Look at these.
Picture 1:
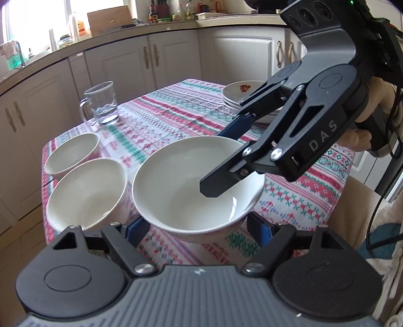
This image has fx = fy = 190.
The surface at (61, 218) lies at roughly 16.5 cm from the camera.
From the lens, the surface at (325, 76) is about 8.5 cm away.
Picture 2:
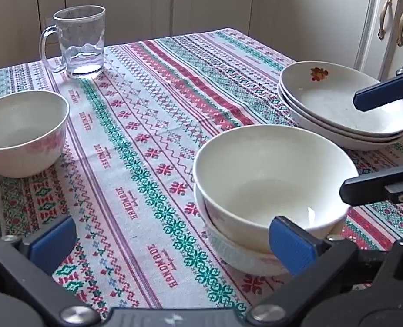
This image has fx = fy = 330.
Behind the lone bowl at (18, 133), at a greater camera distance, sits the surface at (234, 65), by 20.8 cm.
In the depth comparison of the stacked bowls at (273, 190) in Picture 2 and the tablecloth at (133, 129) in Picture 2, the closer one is the stacked bowls.
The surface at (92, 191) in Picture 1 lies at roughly 21.8 cm from the camera.
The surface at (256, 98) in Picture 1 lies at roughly 16.8 cm from the camera.
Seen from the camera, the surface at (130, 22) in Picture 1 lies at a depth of 103.3 cm.
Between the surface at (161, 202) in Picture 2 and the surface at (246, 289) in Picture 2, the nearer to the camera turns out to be the surface at (246, 289) in Picture 2.
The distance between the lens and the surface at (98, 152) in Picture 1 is 25.4 cm.
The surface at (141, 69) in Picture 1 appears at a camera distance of 93.7 cm.
